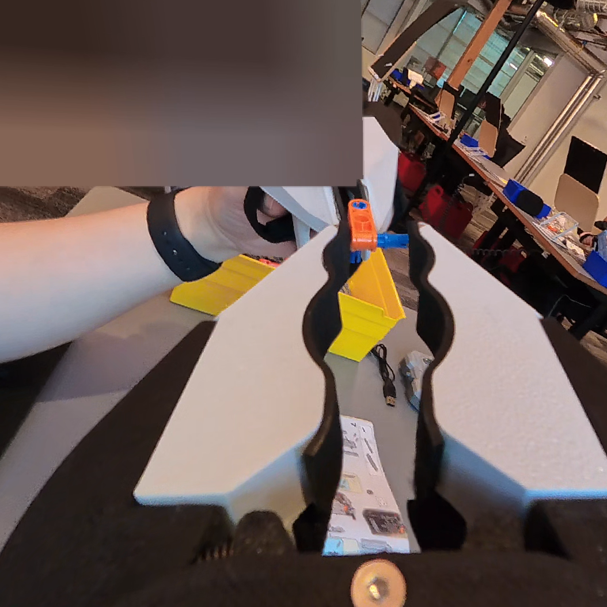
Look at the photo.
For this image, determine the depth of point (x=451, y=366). about 8 cm
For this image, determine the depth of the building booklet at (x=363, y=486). about 49 cm
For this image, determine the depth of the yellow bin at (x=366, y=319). about 61 cm
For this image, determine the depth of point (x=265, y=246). about 31 cm
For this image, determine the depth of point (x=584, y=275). about 207 cm
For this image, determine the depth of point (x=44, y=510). about 7 cm
